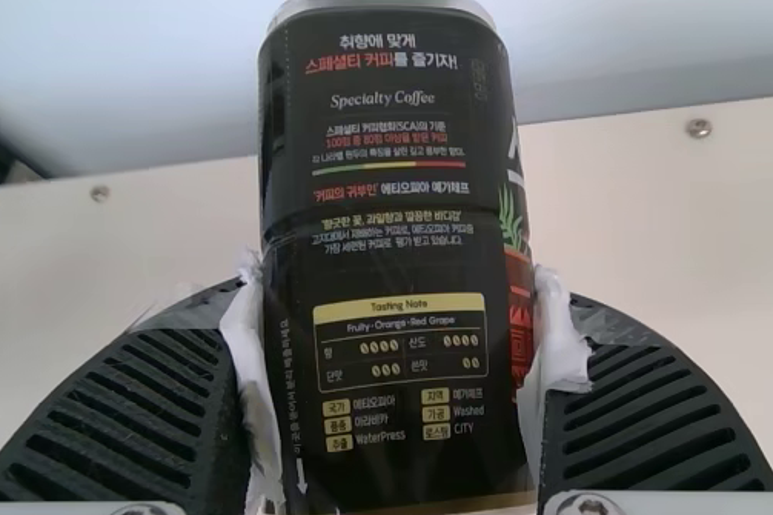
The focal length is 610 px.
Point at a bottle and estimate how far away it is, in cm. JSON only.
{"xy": [398, 266], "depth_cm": 10.5}
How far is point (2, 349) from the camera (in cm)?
40.8
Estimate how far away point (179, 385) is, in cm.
9.0
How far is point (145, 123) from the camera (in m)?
0.488
